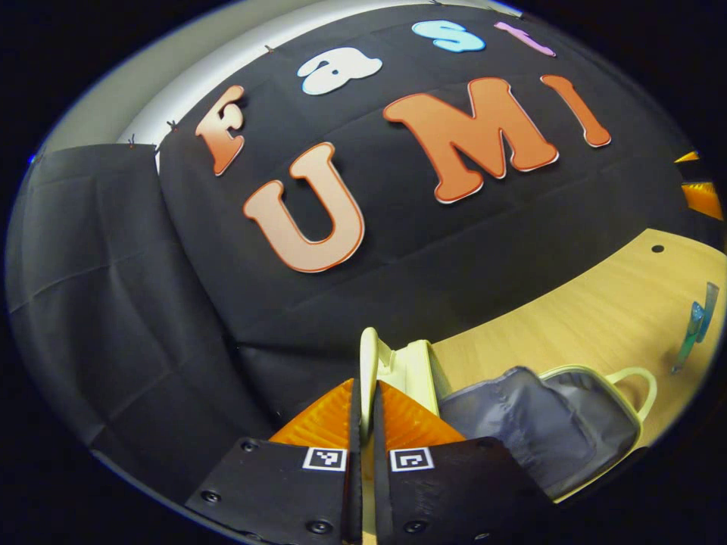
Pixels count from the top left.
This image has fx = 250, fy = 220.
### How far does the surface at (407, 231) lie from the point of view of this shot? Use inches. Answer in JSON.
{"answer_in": 23.3}

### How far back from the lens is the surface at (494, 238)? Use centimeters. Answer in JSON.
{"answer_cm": 56.3}

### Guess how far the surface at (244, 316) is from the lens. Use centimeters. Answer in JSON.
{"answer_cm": 77.6}

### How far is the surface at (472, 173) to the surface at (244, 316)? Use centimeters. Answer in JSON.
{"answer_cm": 86.9}

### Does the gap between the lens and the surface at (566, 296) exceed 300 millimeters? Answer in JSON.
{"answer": true}

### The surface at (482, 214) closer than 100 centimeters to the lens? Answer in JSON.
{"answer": true}

